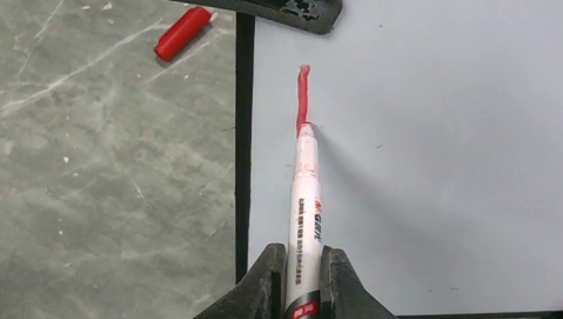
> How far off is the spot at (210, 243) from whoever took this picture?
12.6 inches
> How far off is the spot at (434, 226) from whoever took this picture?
9.6 inches
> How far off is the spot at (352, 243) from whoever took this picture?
9.9 inches
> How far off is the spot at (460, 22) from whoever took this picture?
6.8 inches
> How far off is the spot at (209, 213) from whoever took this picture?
12.7 inches
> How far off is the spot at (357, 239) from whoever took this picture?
9.8 inches
